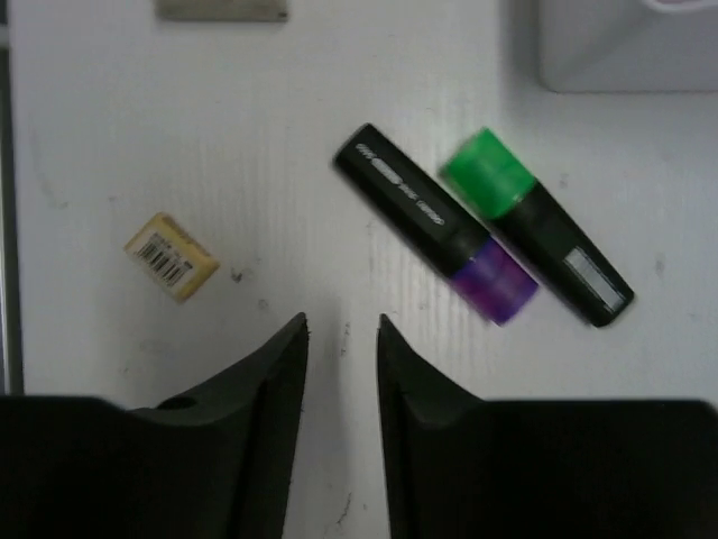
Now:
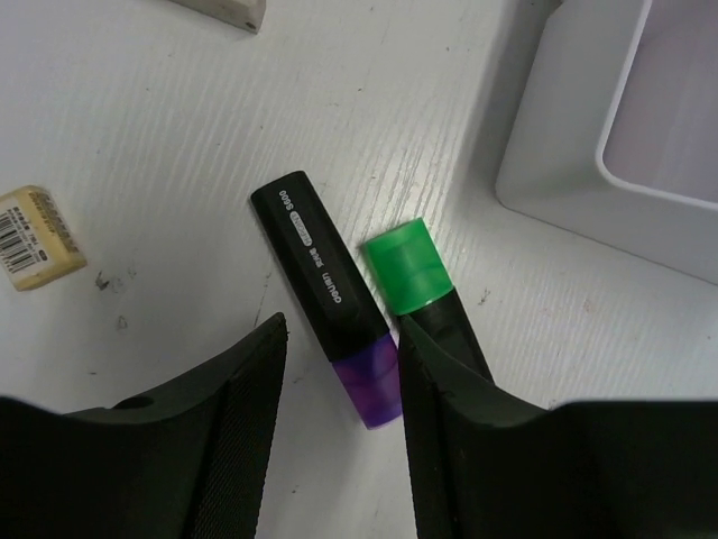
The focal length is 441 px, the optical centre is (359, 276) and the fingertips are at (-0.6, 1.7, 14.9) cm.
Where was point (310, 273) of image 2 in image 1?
[406, 206]
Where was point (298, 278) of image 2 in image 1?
[398, 214]
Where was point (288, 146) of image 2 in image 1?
[349, 107]
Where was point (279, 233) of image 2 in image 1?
[369, 180]
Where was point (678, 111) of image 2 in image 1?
out of view
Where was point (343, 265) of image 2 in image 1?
[432, 191]
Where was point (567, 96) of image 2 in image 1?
out of view
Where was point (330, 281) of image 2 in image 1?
[427, 207]
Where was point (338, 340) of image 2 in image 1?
[450, 257]
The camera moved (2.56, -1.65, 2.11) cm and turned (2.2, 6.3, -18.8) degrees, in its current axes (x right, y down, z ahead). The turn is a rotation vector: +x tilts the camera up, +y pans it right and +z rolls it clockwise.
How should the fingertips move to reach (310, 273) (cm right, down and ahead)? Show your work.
In image 1: (406, 206)
Lens distortion: small
With the camera's turn undone = (406, 206) rotated by (-2.2, -6.3, 18.8) degrees = (375, 234)
Parallax in x = 375 − 310 = 65 px
Pixels from centre = 375 − 359 = 16 px
Depth = (focal length × move right − pixels from centre × move ahead) ÷ parallax = (441 × 2.56 − 16 × 2.11) ÷ 65 = (1128.96 − 33.76) ÷ 65 = 1095.2 ÷ 65 = 16.8 cm
Right of the camera = (x − centre x) × depth ÷ focal length = (310 − 359) × 16.8 ÷ 441 = -1.9 cm
Down from the camera = (y − centre y) × depth ÷ focal length = (273 − 276) × 16.8 ÷ 441 = -0.1 cm
Offset = (right, down, depth) − fingertips = (-1.9, -0.1, 16.8) − (-0.6, 1.7, 14.9) = (-1.3, -1.8, 1.9) cm
Between the fingers? no
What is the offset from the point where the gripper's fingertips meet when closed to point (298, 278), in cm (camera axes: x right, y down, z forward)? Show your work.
In image 1: (398, 214)
Lens distortion: small
With the camera's turn undone = (398, 214) rotated by (-2.2, -6.3, 18.8) degrees = (365, 239)
Parallax in x = 365 − 298 = 67 px
Pixels from centre = 365 − 359 = 6 px
Depth = (focal length × move right − pixels from centre × move ahead) ÷ parallax = (441 × 2.56 − 6 × 2.11) ÷ 67 = (1128.96 − 12.66) ÷ 67 = 1116.3 ÷ 67 = 16.7 cm
Right of the camera = (x − centre x) × depth ÷ focal length = (298 − 359) × 16.7 ÷ 441 = -2.3 cm
Down from the camera = (y − centre y) × depth ÷ focal length = (278 − 276) × 16.7 ÷ 441 = 0.1 cm
Offset = (right, down, depth) − fingertips = (-2.3, 0.1, 16.7) − (-0.6, 1.7, 14.9) = (-1.7, -1.6, 1.8) cm
Between the fingers? no
